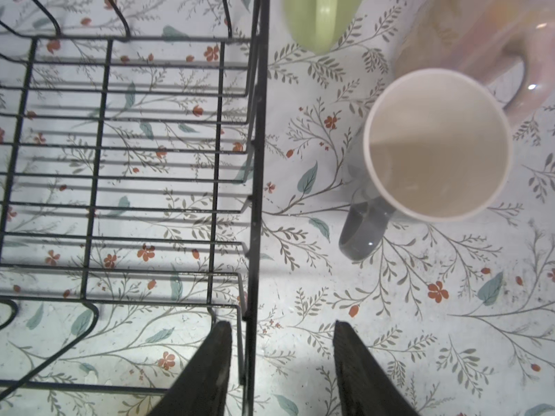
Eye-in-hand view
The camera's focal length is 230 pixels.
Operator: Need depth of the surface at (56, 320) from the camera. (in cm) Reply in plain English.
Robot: Measured from the camera, the surface at (56, 320) is 23.1 cm away.
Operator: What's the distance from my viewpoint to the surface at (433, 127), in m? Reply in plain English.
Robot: From the lens, the surface at (433, 127) is about 0.166 m away.
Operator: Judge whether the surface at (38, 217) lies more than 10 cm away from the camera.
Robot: Yes.
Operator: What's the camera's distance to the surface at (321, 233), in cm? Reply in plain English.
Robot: From where the picture was taken, the surface at (321, 233) is about 22.6 cm away.
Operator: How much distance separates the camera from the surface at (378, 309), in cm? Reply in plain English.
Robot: Measured from the camera, the surface at (378, 309) is 21.9 cm away.
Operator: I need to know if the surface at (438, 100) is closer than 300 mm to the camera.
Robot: Yes.
